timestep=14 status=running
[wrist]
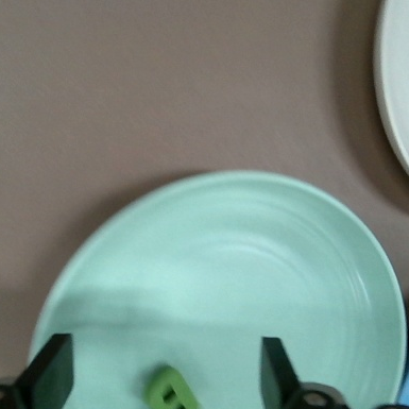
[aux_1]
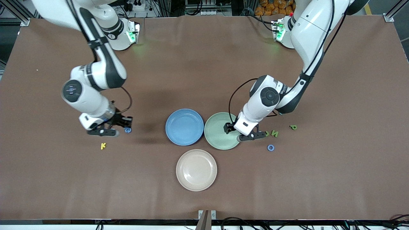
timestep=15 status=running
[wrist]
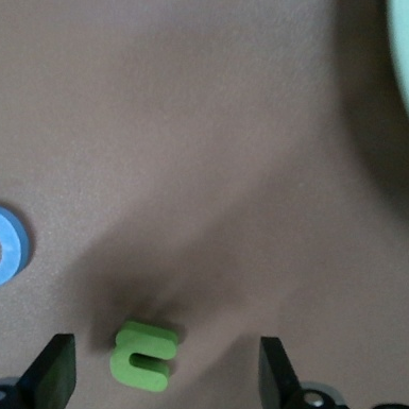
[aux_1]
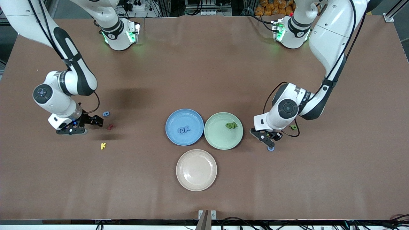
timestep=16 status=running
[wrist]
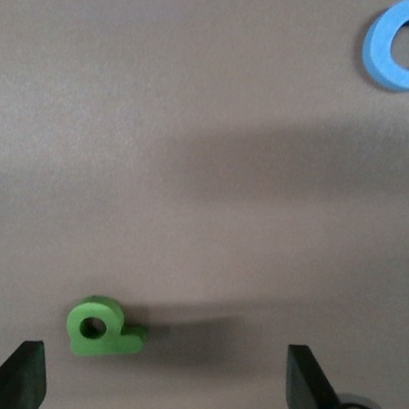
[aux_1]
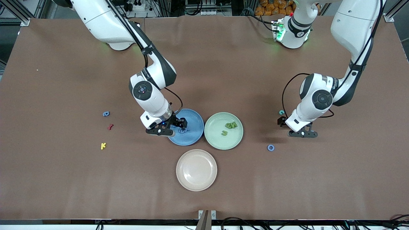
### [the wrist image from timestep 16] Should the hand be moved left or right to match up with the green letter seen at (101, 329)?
left

